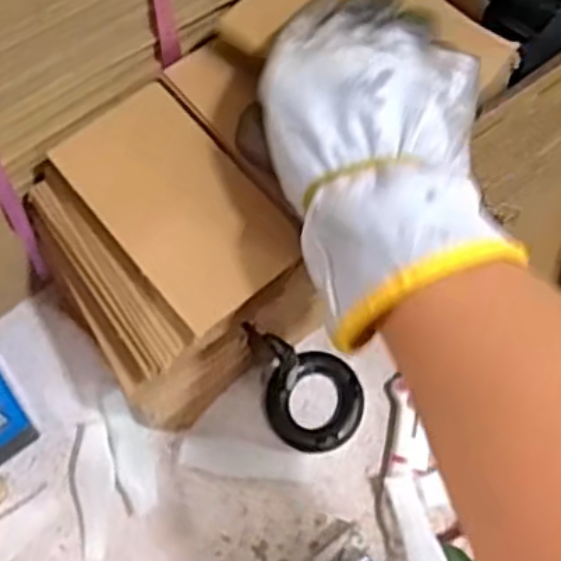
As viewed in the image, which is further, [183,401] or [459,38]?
[183,401]

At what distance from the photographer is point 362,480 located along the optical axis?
1.832 ft

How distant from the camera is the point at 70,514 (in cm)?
53.5

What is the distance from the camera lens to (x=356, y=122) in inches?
13.36

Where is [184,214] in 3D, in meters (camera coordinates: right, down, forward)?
(-0.052, -0.036, 0.419)

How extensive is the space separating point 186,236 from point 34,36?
0.131 meters

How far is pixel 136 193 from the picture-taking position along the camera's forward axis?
420mm

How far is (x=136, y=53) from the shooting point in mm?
442

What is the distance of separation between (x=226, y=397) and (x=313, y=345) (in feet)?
0.236

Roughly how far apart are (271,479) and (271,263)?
0.667 feet

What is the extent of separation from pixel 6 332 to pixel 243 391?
183mm

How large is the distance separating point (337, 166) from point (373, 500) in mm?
293

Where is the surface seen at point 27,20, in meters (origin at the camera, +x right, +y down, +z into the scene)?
(-0.126, -0.130, 0.368)

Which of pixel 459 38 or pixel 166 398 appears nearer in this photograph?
pixel 459 38

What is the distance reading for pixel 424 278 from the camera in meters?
0.290

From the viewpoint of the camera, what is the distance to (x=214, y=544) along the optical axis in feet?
1.770

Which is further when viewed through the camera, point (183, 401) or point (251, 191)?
point (183, 401)

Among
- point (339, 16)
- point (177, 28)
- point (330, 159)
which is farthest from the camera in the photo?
point (177, 28)

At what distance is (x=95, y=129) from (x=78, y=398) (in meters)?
0.221

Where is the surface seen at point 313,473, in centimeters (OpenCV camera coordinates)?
(2.0, 12.9, 55.8)

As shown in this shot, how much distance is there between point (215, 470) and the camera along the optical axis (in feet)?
1.819

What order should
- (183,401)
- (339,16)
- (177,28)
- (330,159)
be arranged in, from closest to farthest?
1. (330,159)
2. (339,16)
3. (177,28)
4. (183,401)

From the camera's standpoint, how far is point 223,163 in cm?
42.9
